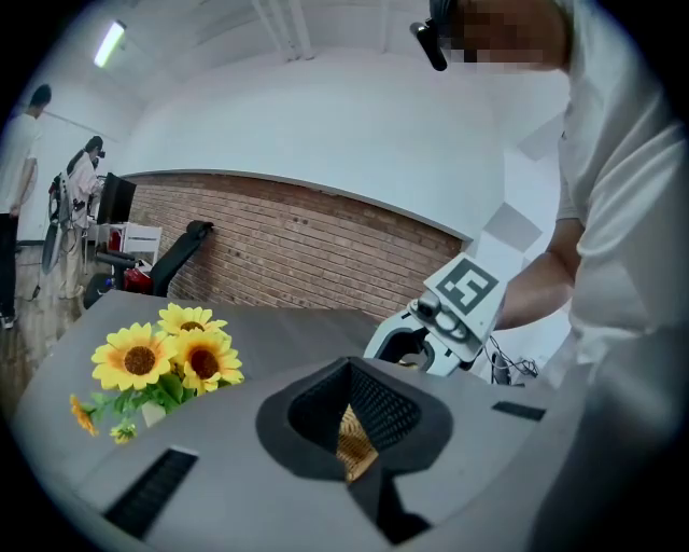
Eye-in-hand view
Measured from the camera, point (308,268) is 108 cm away.
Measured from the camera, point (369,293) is 107 cm away.
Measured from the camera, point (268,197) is 106 cm away.
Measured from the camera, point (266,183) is 105 cm away.
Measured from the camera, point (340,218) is 104 cm away.
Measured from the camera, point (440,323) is 17 cm away.
